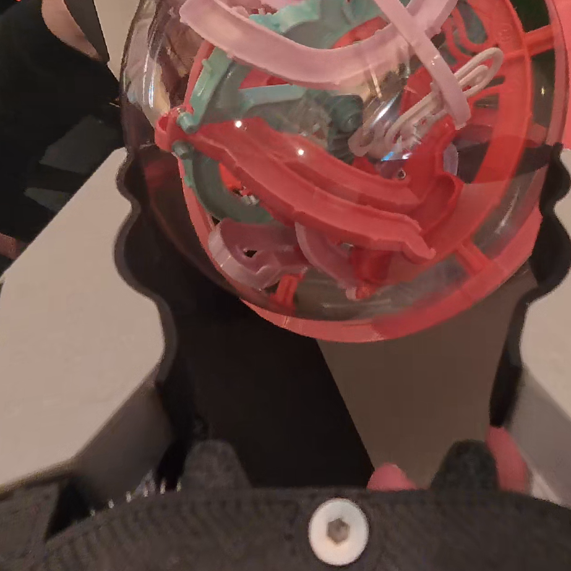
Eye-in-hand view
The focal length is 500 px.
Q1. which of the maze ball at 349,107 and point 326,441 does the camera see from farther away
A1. I think point 326,441.

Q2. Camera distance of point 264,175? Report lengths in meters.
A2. The camera is 0.124 m from point 264,175.

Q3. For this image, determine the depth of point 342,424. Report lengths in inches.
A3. Roughly 10.5 in from the viewpoint.

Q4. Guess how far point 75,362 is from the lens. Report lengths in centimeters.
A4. Close to 7.8 cm.

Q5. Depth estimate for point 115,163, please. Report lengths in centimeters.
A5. Its depth is about 11.8 cm.

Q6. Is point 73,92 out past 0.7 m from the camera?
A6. No

